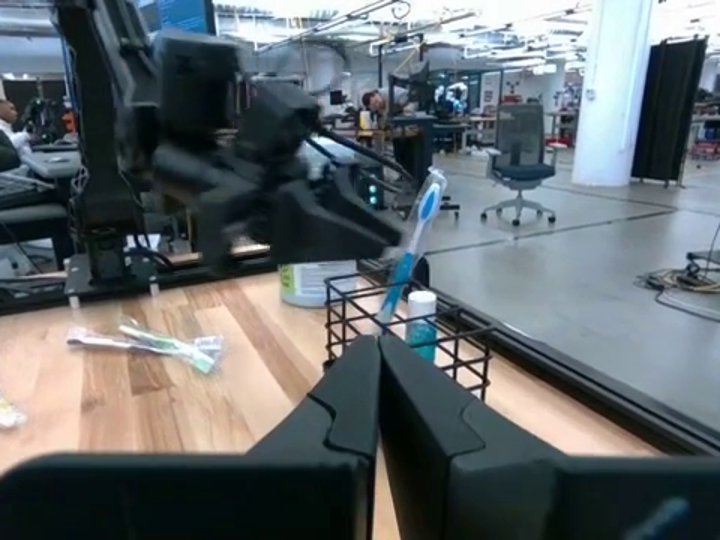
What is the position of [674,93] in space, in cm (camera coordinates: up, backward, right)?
(179.4, -509.2, 318.7)

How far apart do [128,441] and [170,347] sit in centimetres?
16.1

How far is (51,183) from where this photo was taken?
103.9 centimetres

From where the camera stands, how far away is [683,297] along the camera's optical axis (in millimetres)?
2852

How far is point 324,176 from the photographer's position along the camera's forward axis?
1.239 feet

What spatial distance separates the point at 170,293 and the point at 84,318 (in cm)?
12.2

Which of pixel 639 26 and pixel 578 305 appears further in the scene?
pixel 639 26

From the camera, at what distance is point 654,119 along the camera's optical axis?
208.63 inches

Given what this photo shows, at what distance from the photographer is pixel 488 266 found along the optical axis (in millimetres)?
3410

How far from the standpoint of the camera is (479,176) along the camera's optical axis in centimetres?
580.0

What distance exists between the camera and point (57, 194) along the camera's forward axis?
102.5cm

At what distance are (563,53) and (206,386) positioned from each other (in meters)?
6.028

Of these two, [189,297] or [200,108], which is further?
[189,297]

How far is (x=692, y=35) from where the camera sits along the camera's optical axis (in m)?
4.925

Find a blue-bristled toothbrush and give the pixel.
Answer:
(411, 233)

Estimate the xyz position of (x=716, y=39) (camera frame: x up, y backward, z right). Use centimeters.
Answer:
(222.5, -486.1, 343.1)

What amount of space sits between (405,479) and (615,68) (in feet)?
19.253

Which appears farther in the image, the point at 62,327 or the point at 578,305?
the point at 578,305
